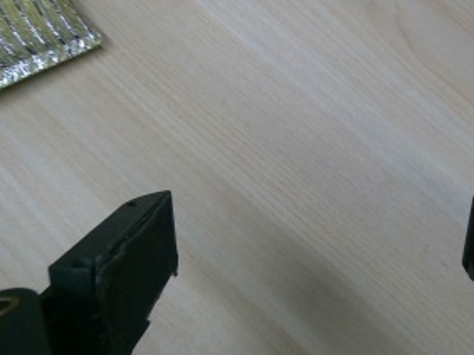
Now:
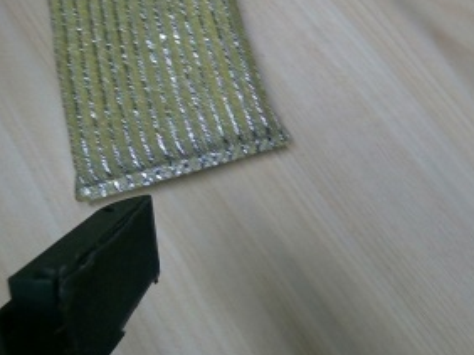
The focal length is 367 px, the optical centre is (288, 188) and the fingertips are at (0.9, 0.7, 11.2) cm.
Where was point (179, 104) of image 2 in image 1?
out of view
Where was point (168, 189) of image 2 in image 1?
out of view
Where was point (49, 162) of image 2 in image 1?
out of view
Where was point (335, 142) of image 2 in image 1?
[154, 35]
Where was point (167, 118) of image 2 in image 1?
out of view
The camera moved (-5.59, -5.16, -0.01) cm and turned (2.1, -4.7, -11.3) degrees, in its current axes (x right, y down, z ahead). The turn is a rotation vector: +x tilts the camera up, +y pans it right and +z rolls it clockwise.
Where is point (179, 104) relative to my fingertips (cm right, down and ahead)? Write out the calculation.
Match in image 1: out of view, so can't triangulate
Depth ≈ 17.5 cm
Right of the camera = (x − centre x) × depth ÷ focal length = (179 − 288) × 17.5 ÷ 367 = -5.2 cm
Down from the camera = (y − centre y) × depth ÷ focal length = (104 − 188) × 17.5 ÷ 367 = -4.0 cm
From the fingertips = (right, down, depth) − fingertips = (-5.2, -4.0, 17.5) − (0.9, 0.7, 11.2) = (-6.1, -4.7, 6.3) cm
Between the fingers? no
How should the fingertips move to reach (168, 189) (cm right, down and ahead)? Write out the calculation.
Match in image 1: out of view, so can't triangulate
Depth ≈ 16.5 cm
Right of the camera = (x − centre x) × depth ÷ focal length = (168 − 288) × 16.5 ÷ 367 = -5.4 cm
Down from the camera = (y − centre y) × depth ÷ focal length = (189 − 188) × 16.5 ÷ 367 = 0.0 cm
From the fingertips = (right, down, depth) − fingertips = (-5.4, 0.0, 16.5) − (0.9, 0.7, 11.2) = (-6.3, -0.7, 5.3) cm
Between the fingers? no
